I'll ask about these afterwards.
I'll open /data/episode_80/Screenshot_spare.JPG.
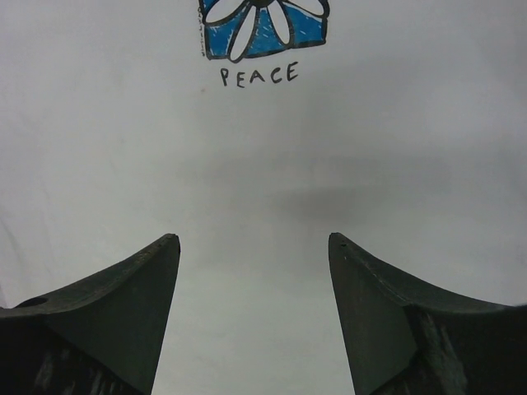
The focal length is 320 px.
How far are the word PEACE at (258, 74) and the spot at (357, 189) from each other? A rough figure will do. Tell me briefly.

Approximately 0.09 m.

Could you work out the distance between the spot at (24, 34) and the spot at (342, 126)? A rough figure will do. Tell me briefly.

Best guess: 0.25 m.

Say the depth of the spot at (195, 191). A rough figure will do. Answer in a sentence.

The spot at (195, 191) sits about 0.23 m away.

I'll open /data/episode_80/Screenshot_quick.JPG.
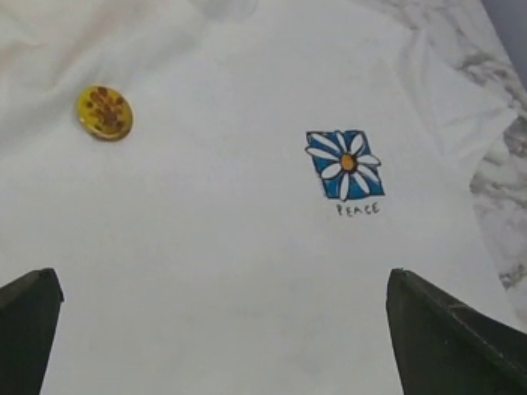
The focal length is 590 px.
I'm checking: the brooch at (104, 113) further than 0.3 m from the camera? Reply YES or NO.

YES.

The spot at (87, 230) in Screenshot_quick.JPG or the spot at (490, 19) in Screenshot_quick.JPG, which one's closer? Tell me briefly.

Should be the spot at (87, 230) in Screenshot_quick.JPG.

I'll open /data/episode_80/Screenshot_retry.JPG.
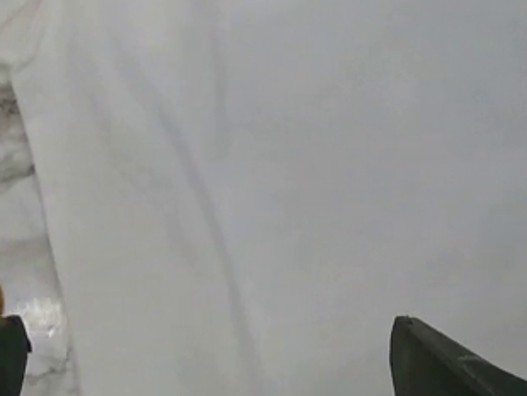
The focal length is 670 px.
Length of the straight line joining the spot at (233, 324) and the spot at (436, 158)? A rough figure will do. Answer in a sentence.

That's roughly 0.14 m.

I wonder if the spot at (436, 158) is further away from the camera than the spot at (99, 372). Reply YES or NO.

YES.

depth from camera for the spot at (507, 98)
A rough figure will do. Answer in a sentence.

That's 0.39 m.

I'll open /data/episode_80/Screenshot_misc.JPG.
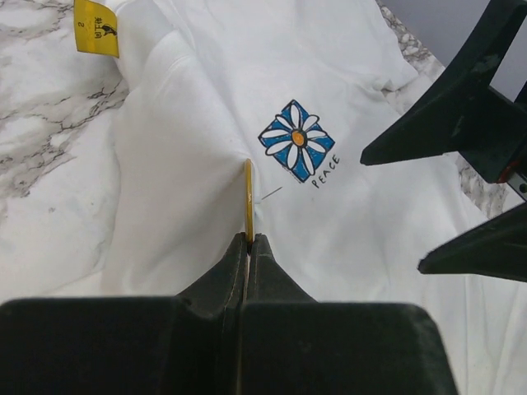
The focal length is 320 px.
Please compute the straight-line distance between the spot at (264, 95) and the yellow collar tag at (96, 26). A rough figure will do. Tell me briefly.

Just about 0.17 m.

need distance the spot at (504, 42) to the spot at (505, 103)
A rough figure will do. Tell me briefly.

Around 0.03 m.

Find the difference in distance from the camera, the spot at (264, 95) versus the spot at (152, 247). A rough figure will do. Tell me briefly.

About 0.15 m further away.

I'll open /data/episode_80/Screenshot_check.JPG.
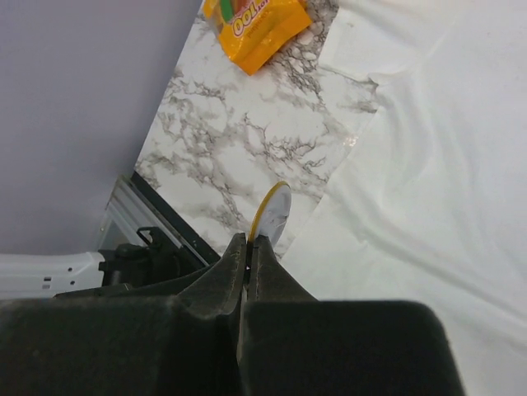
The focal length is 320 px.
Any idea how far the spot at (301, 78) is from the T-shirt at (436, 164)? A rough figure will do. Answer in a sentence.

It comes to 0.23 m.

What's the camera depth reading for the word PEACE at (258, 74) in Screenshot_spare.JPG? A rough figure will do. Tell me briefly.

Depth: 0.19 m.

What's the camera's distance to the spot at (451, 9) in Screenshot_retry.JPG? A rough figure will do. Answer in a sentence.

It's 0.40 m away.

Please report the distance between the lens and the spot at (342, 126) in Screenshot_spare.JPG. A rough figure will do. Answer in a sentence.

I'd say 0.18 m.

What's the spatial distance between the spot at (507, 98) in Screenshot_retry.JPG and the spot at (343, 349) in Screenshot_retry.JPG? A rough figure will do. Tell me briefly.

Around 0.17 m, point to point.

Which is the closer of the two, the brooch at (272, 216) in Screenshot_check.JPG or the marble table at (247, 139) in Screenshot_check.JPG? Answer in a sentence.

That would be the brooch.

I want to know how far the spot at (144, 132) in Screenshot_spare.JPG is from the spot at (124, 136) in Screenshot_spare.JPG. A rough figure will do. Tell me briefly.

Looks like 0.02 m.

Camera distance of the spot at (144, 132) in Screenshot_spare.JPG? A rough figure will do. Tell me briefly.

Estimated at 0.23 m.

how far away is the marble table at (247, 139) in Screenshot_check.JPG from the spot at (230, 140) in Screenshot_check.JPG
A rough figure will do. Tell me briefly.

Around 0.04 m, point to point.

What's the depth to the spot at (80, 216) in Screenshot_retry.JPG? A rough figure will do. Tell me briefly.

0.34 m from the camera.

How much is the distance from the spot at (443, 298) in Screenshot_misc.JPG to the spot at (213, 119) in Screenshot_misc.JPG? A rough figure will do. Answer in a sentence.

The distance is about 0.34 m.

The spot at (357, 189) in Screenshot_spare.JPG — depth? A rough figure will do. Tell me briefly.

Roughly 0.19 m from the viewpoint.

